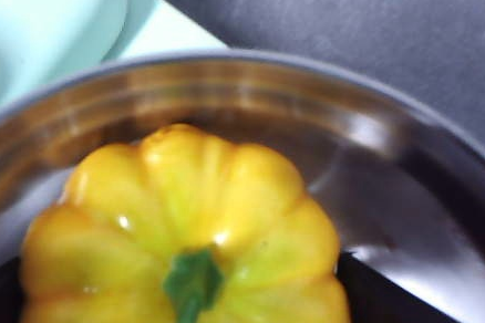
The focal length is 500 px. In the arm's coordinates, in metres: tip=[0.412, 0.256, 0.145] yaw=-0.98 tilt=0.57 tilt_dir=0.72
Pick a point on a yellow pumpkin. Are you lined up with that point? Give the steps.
Yellow pumpkin: pixel (183, 210)
Where the gripper would land: (184, 273)
Offset right in the picture ≈ 0.001 m
Offset up in the picture ≈ 0.014 m
Picture right, in the arm's axes = (cos(yaw), sin(yaw)) = (cos(-0.98), sin(-0.98)) = (0.557, -0.830)
Picture up, in the arm's axes = (-sin(yaw), cos(yaw)) = (0.830, 0.557)
Move = offset right × picture right + offset up × picture up = 0.001 × (0.557, -0.830) + 0.014 × (0.830, 0.557) = (0.012, 0.007) m
New position = tip + move = (0.412, 0.256) + (0.012, 0.007) = (0.424, 0.263) m
Length of the move = √(0.012² + 0.007²) = 0.014 m
Lined up (within 0.02 m)? 0.014 < 0.02, so yes
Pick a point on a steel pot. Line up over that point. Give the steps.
Steel pot: pixel (260, 101)
Where the gripper would land: (184, 273)
Offset right in the picture ≈ 0.018 m
Offset up in the picture ≈ 0.039 m
Picture right, in the arm's axes = (cos(yaw), sin(yaw)) = (cos(-0.98), sin(-0.98)) = (0.557, -0.830)
Picture up, in the arm's axes = (-sin(yaw), cos(yaw)) = (0.830, 0.557)
Move = offset right × picture right + offset up × picture up = 0.018 × (0.557, -0.830) + 0.039 × (0.830, 0.557) = (0.042, 0.007) m
New position = tip + move = (0.412, 0.256) + (0.042, 0.007) = (0.454, 0.263) m
Length of the move = √(0.042² + 0.007²) = 0.043 m
Lined up before moving (within 0.02 m)? 0.043 ≥ 0.02, so no
